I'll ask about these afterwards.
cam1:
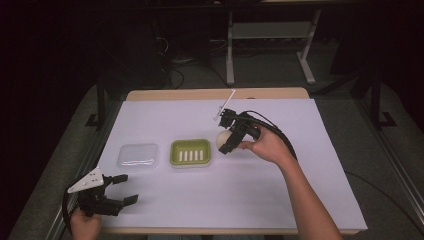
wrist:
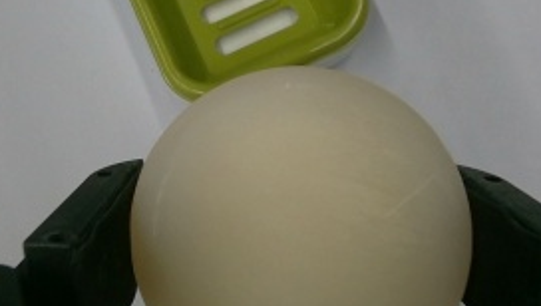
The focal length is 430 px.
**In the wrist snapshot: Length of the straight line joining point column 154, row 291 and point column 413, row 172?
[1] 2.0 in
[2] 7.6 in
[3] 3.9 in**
[1] 2.0 in

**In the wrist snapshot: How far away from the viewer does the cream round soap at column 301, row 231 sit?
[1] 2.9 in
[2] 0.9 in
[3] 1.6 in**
[1] 2.9 in

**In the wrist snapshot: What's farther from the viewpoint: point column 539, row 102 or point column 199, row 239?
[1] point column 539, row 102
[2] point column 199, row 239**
[1] point column 539, row 102

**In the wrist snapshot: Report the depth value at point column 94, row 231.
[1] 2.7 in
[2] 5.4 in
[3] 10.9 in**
[1] 2.7 in

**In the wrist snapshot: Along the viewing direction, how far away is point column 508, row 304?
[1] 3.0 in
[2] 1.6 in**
[1] 3.0 in

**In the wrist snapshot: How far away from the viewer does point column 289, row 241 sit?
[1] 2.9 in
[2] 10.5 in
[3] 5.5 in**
[1] 2.9 in

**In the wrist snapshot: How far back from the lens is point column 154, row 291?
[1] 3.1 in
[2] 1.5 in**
[1] 3.1 in

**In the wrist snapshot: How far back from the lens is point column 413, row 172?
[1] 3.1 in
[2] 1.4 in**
[1] 3.1 in

